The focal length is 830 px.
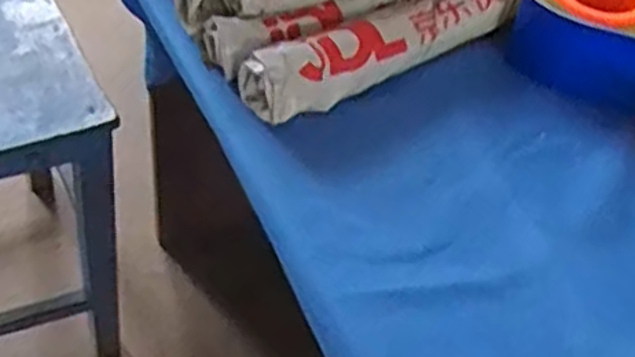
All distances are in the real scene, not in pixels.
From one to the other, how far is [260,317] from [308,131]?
1.898 ft

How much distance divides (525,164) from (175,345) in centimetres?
72.9

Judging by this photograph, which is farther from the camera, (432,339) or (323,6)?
(323,6)

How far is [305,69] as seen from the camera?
572 mm

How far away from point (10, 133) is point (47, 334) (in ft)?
1.357

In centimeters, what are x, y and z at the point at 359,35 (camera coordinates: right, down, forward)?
(3.0, -10.3, 59.7)

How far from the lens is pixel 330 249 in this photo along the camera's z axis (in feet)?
1.683

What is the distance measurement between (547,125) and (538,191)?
0.070m

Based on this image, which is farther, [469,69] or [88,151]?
[88,151]

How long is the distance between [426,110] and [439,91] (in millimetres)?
25

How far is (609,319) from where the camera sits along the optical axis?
0.501 meters

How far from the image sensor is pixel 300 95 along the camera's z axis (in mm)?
576

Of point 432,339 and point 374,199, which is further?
point 374,199

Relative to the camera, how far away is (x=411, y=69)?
633 millimetres

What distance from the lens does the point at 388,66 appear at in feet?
2.002

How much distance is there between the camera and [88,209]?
0.949 metres

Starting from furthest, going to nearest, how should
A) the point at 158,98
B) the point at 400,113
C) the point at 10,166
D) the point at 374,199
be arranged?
the point at 158,98
the point at 10,166
the point at 400,113
the point at 374,199

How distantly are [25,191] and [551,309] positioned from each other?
3.338ft

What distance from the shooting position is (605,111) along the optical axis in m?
0.638

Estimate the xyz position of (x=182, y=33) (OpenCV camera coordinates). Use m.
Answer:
(-0.106, -0.114, 0.653)

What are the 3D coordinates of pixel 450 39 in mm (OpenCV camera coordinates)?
(101, -107, 640)

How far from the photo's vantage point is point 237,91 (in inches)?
23.62

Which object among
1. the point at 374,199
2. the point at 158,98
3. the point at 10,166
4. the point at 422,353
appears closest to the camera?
the point at 422,353
